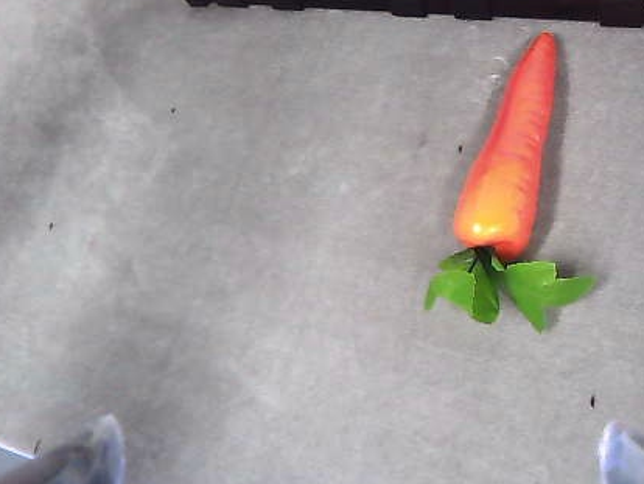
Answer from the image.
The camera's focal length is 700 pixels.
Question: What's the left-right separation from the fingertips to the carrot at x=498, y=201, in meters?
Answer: 0.07 meters to the right

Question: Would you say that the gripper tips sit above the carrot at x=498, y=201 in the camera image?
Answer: no

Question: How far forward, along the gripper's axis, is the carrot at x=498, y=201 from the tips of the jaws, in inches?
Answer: 9 inches

